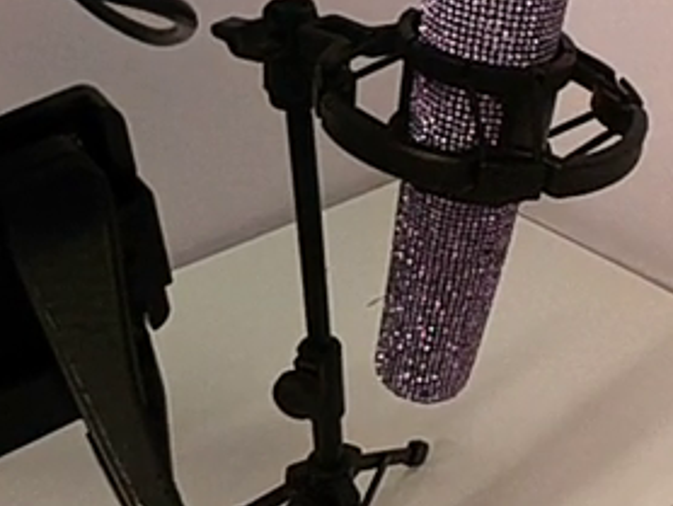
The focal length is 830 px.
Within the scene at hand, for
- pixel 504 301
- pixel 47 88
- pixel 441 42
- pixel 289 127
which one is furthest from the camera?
pixel 504 301

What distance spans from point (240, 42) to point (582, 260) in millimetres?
503

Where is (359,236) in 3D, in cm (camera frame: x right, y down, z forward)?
(2.1, -1.6, 76.5)

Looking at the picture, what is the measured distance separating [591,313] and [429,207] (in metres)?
0.432

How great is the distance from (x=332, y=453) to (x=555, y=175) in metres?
0.225

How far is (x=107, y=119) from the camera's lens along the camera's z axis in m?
0.166

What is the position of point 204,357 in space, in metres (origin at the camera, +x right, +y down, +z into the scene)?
(-0.100, 0.080, 0.625)

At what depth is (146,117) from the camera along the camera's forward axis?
672 mm

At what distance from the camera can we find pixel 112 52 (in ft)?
2.067

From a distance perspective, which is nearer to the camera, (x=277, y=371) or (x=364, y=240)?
(x=277, y=371)

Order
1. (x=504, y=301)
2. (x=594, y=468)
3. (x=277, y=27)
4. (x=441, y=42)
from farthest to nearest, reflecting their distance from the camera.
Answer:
(x=504, y=301) > (x=594, y=468) > (x=277, y=27) > (x=441, y=42)

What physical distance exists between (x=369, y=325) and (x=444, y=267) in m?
0.390

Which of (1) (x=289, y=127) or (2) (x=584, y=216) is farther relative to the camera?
(2) (x=584, y=216)

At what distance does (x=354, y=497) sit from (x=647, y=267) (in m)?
0.412

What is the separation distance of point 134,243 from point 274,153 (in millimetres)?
594

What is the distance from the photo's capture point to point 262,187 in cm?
77.3

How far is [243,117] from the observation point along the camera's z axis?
0.731 meters

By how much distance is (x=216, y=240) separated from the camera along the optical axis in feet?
2.503

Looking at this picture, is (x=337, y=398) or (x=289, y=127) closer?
(x=289, y=127)

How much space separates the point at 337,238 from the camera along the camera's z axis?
761mm

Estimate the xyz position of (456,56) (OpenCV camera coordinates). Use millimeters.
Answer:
(33, -52, 219)

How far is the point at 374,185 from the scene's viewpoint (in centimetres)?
85.0

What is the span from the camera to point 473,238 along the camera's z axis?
0.254 metres
